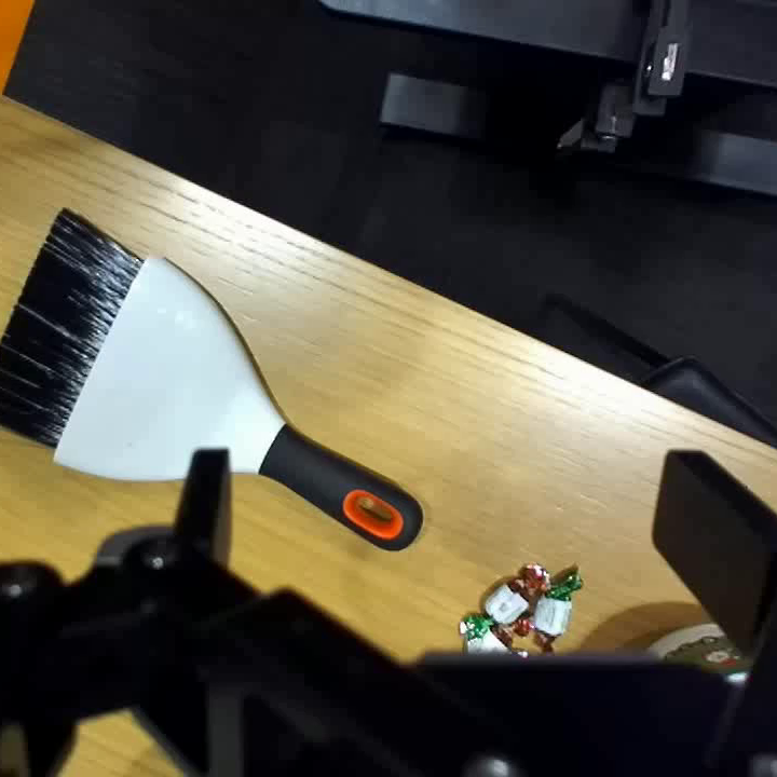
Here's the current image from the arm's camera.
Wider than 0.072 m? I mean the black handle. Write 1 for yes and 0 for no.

0

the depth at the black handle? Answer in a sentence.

The black handle sits about 0.468 m away.

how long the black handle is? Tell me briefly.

Around 0.101 m long.

